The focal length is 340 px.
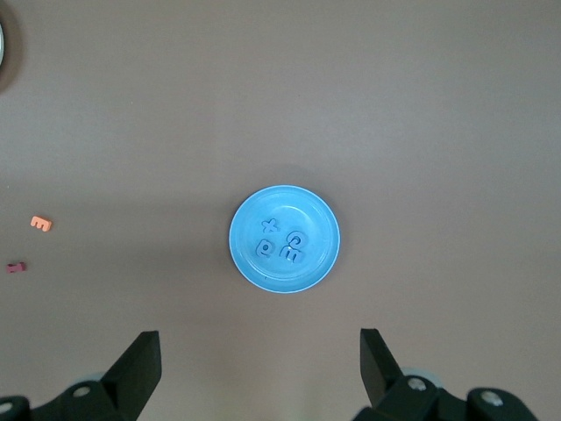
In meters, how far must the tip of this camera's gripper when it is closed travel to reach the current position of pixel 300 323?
0.512

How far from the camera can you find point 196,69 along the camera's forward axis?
59.2 cm

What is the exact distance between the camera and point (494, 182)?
0.607m

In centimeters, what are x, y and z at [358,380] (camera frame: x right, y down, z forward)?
(14.9, 33.1, 66.3)

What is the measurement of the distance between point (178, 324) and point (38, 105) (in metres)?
0.478

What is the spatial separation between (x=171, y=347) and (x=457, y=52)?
754mm

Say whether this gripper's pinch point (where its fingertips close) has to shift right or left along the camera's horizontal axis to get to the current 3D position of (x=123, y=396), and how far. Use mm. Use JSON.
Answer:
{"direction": "left", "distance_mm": 44}

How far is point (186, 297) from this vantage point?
64.9cm

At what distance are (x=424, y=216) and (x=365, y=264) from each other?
0.140 metres

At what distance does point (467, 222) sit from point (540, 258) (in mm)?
155

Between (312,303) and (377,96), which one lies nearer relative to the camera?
(377,96)

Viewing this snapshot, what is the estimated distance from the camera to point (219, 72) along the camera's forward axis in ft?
1.941

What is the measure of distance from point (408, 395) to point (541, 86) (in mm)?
691

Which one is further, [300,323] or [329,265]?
[300,323]

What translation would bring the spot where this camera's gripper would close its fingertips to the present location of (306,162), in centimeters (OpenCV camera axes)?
(5.4, -14.8, 44.7)

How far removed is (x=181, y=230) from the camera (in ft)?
2.073

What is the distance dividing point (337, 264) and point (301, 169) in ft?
0.617

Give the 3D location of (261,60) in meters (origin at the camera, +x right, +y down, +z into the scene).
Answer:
(-0.036, -0.263, 0.588)

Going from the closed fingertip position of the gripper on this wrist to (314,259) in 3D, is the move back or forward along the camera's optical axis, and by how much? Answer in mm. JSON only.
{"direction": "forward", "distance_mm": 463}

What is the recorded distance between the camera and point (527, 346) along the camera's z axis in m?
0.646

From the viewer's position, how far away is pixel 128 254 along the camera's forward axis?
2.100 ft

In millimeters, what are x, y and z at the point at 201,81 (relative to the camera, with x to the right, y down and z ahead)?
(-143, -230, 594)

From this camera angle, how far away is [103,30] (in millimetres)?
586

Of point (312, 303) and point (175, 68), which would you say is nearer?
point (175, 68)

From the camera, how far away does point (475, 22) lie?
57.1cm
